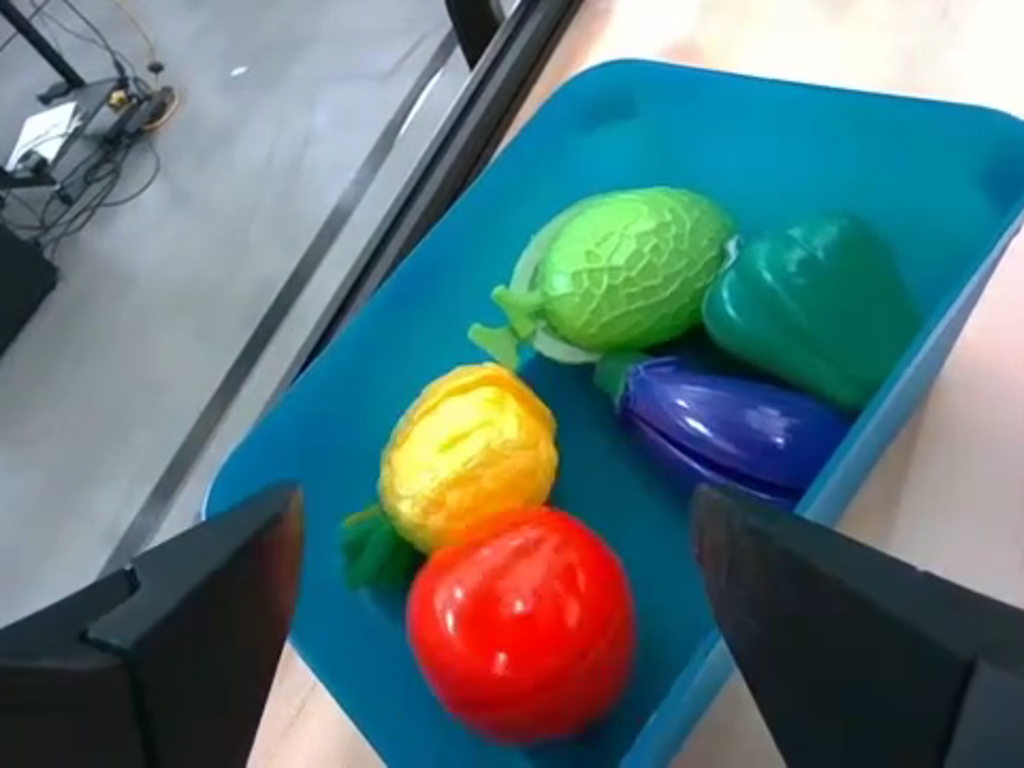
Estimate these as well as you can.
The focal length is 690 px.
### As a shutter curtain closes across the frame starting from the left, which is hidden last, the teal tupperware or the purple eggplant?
the teal tupperware

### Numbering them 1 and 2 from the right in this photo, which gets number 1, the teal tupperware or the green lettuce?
the teal tupperware

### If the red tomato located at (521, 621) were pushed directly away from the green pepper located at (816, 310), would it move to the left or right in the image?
left

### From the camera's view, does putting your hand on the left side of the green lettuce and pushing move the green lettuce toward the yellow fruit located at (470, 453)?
no

